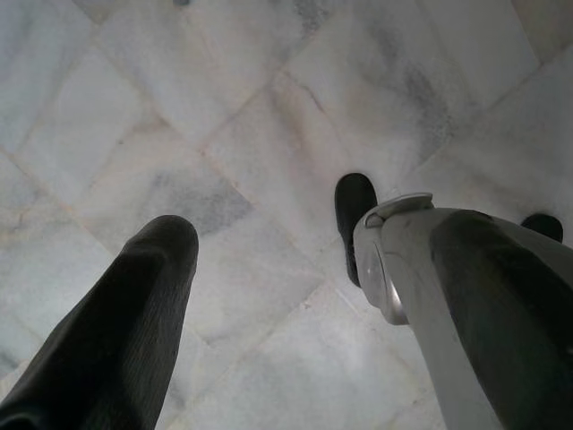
Which is farther away in this picture, the surface at (153, 263) or the surface at (519, 196)? Answer in a sentence. The surface at (519, 196) is more distant.
If I'm looking through this camera, how far away is the surface at (319, 285)? Answer in mm. Tell me briefly. Close to 614 millimeters.
Say the depth of the surface at (279, 339). Answer in mm. Tell me briefly. Approximately 629 millimeters.
How far from the camera would you say the surface at (182, 106) is? Answer in mm. Tell me briefly. Roughly 601 millimeters.
